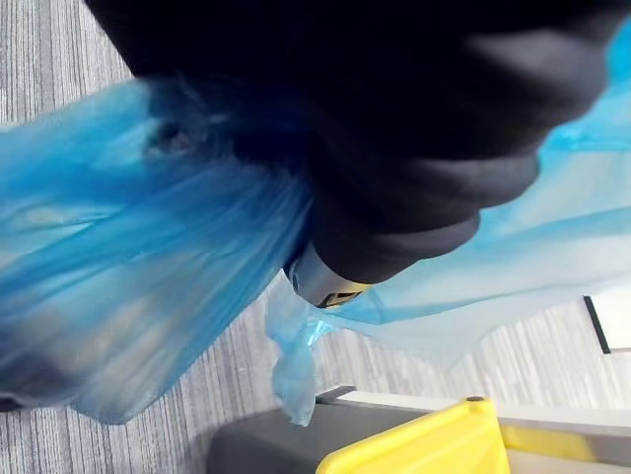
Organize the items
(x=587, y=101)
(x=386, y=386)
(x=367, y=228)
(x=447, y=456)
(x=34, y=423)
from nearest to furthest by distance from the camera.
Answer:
(x=587, y=101) < (x=367, y=228) < (x=447, y=456) < (x=34, y=423) < (x=386, y=386)

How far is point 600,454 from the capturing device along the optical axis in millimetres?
331

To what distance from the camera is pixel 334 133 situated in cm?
7.6

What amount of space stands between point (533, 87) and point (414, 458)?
35.9 cm

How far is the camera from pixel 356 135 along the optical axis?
0.07 m

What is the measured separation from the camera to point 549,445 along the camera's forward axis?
0.37m

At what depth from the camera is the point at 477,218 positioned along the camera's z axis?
9.8 cm

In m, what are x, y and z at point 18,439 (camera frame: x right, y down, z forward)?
(-0.462, 0.292, 0.442)

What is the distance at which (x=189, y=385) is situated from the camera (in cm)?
57.7

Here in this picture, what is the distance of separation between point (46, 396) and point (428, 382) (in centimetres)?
100.7

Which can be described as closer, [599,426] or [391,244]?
[391,244]

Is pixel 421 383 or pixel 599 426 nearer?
pixel 599 426

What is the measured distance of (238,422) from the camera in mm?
582

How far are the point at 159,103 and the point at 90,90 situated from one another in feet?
2.36

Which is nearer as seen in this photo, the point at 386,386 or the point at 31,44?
the point at 31,44

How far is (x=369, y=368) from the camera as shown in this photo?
84.1cm

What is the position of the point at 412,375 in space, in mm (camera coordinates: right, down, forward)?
(276, 399, 927)

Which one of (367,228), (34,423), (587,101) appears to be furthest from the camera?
(34,423)

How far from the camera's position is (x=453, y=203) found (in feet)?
0.27

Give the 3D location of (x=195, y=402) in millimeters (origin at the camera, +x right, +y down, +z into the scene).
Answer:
(-245, 298, 575)

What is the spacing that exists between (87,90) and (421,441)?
2.750 ft

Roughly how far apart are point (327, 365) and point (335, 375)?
0.04 metres
